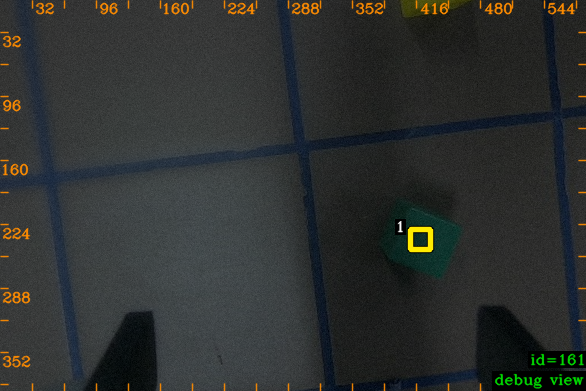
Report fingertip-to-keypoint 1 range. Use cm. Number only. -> 31.5
